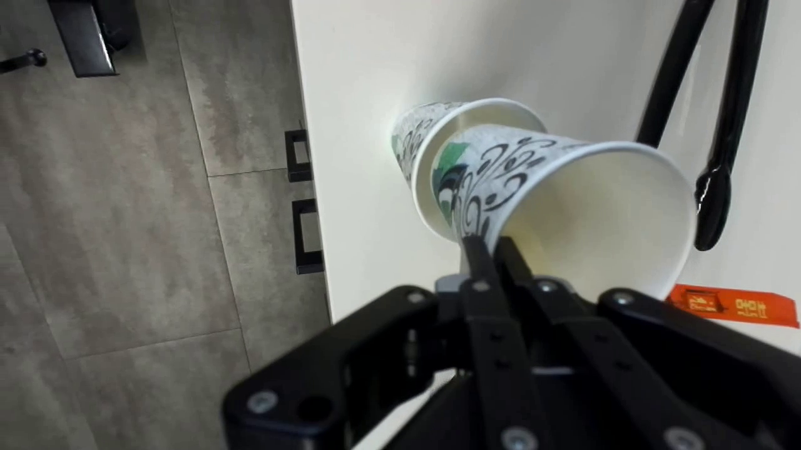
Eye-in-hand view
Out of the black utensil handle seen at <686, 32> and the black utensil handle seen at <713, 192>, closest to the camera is the black utensil handle seen at <686, 32>.
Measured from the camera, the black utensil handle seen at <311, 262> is 48.3 cm away.
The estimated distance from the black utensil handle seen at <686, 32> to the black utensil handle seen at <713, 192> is 15.5 cm.
